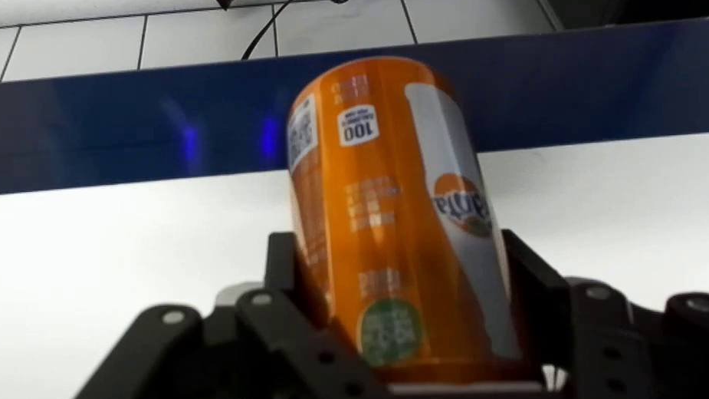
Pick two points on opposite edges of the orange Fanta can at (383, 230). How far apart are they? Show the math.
Real span ≈ 5.0 cm
Edges: (298, 249), (490, 208)
Apparent span = √((490 − 298)² + (249 − 208)²) = 196 px
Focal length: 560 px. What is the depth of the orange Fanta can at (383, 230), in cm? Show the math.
Distance = focal length × real span ÷ apparent span = 560 × 5.0 ÷ 196 = 14.3 cm
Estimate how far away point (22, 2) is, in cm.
86.2
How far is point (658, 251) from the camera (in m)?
0.28
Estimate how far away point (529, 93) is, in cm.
24.0
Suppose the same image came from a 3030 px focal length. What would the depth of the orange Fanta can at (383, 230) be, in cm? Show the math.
Distance = focal length × real span ÷ apparent span = 3030 × 5.0 ÷ 196 = 77.3 cm
